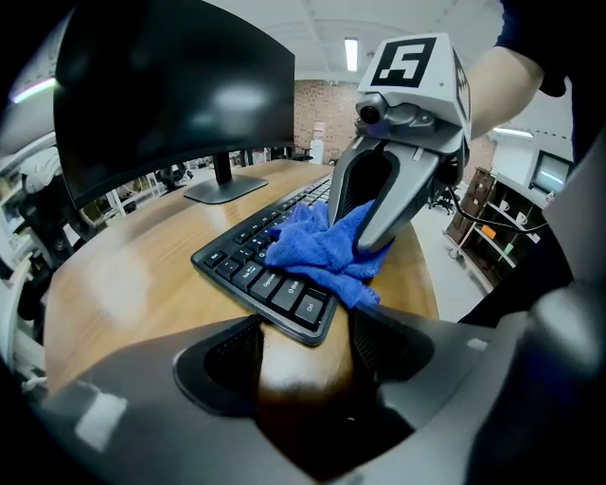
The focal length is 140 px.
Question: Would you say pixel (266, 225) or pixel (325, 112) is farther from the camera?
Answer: pixel (325, 112)

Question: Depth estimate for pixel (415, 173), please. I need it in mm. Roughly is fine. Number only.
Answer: 101

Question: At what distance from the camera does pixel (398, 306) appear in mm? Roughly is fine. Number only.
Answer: 117

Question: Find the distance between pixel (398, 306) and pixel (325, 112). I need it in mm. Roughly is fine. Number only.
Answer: 4284

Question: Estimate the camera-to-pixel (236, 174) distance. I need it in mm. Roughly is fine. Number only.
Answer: 417

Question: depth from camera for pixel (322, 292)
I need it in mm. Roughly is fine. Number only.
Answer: 116

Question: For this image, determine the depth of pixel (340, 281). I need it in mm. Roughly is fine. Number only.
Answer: 123

